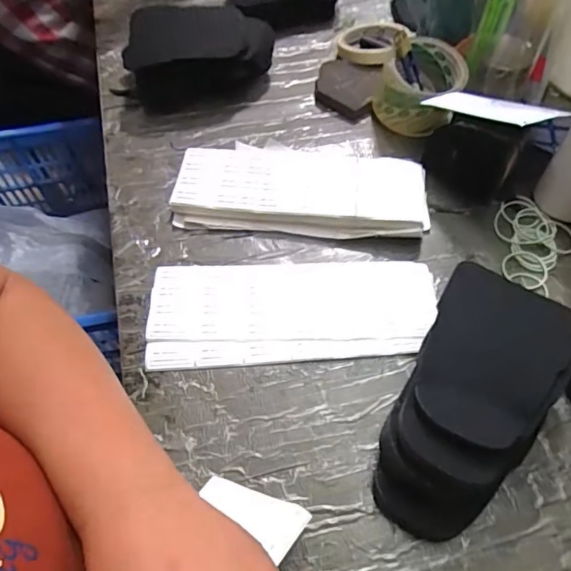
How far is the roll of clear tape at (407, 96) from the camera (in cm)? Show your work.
Edge pixels: (440, 40), (400, 135)
Real size ≈ 11.7 cm
Apparent size = √((440 − 400)² + (135 − 40)²) = 103 px
Focal length ≈ 500 px
Depth = focal length × real size / apparent size = 500 × 11.7 / 103 = 56.8 cm
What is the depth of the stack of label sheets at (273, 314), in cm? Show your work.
Edge pixels: (146, 318), (437, 311)
Real size ≈ 27.2 cm
Apparent size = √((437 − 146)² + (318 − 311)²) = 291 px
Depth = focal length × real size / apparent size = 500 × 27.2 / 291 = 46.7 cm
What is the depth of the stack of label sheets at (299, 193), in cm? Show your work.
Edge pixels: (174, 184), (426, 201)
Real size ≈ 27.0 cm
Apparent size = √((426 − 174)² + (201 − 184)²) = 253 px
Depth = focal length × real size / apparent size = 500 × 27.0 / 253 = 53.4 cm
